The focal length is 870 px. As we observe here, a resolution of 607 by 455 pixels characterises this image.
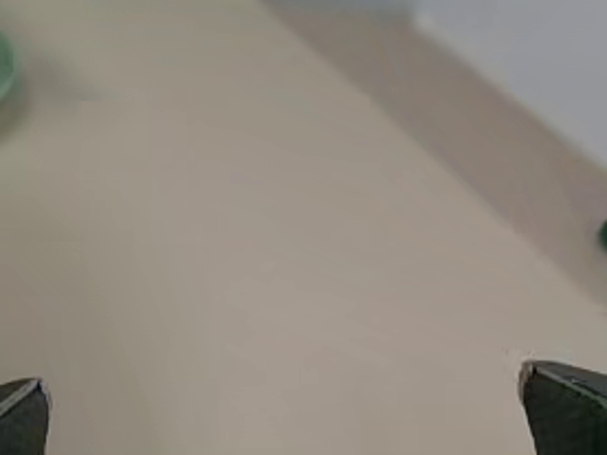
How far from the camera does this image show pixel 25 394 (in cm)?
9.0

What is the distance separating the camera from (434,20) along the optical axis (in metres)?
0.876

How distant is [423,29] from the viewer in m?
0.885

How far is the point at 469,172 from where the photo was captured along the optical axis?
0.672 meters

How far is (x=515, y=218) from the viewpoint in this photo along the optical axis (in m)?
0.632

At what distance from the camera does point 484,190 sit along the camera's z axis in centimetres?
65.4

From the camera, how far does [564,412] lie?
0.095 metres

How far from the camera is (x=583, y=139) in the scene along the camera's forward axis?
772mm
